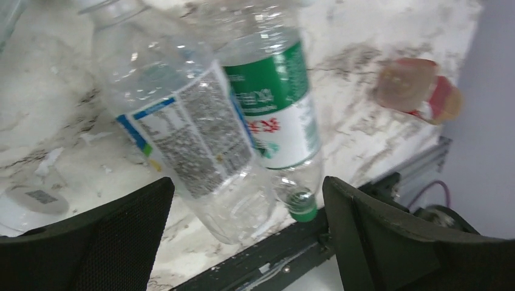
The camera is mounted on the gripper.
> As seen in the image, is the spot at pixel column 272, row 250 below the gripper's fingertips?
Yes.
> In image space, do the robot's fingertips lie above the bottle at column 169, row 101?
No.
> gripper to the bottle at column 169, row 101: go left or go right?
Left.
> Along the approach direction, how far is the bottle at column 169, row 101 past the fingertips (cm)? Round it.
Approximately 2cm.
